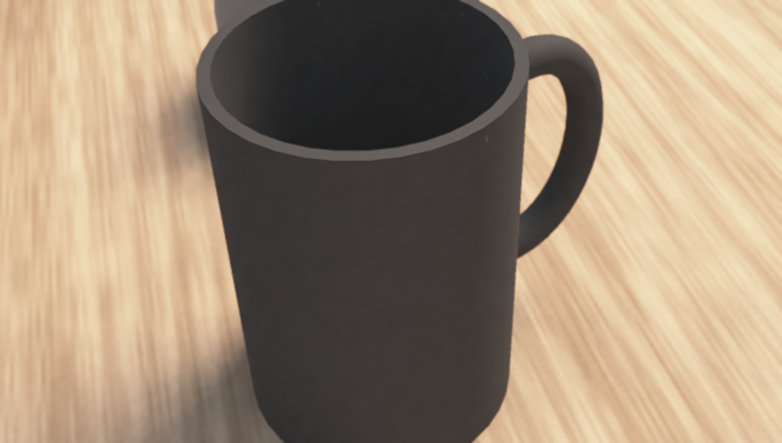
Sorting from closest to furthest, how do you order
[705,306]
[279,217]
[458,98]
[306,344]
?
[279,217], [306,344], [458,98], [705,306]

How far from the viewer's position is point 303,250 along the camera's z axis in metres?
0.211

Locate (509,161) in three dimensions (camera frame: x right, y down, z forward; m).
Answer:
(0.025, -0.013, 0.215)

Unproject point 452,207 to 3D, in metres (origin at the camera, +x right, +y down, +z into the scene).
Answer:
(0.012, -0.003, 0.207)

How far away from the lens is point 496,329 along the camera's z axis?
0.246 meters

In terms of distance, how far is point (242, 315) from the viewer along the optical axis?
0.822ft

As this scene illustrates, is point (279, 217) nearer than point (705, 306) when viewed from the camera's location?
Yes

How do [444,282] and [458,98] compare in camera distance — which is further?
[458,98]

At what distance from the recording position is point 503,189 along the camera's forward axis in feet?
0.714

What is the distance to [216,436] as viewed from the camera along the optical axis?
269 mm

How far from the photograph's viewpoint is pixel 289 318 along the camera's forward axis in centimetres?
22.8

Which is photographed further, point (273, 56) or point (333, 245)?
point (273, 56)

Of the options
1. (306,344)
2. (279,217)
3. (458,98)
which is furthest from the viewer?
(458,98)

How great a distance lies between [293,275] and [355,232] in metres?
0.021

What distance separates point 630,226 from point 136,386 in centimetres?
15.8

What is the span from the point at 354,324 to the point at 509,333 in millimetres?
53

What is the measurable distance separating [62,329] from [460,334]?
13.0 centimetres

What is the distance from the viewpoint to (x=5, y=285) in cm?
31.4

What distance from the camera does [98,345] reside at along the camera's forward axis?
0.294 metres

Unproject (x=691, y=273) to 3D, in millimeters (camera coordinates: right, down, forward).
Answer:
(90, 16, 308)

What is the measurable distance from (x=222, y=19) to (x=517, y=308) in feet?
0.459

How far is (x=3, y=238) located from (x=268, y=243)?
15.2 cm

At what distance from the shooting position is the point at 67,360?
290 millimetres
